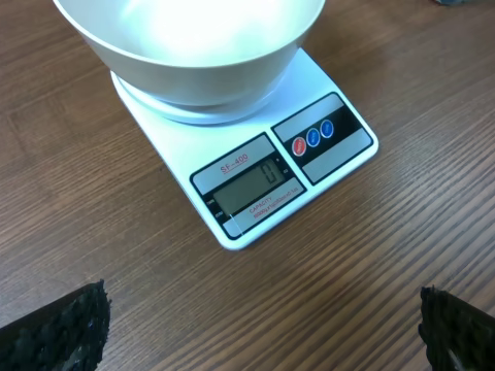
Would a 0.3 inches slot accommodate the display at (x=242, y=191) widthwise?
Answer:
No.
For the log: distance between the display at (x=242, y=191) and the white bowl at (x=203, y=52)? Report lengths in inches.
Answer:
4.5
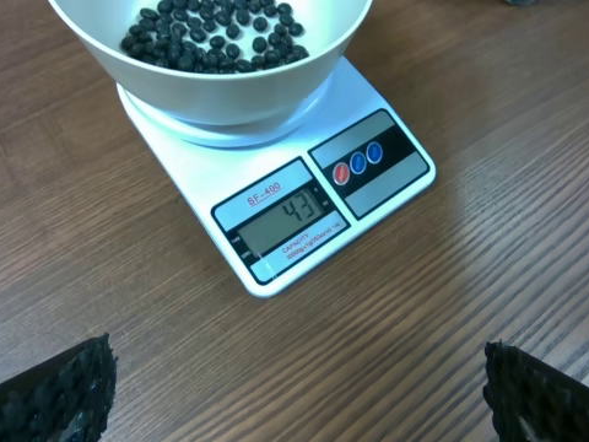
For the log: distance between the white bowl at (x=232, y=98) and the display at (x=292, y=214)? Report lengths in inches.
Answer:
3.2
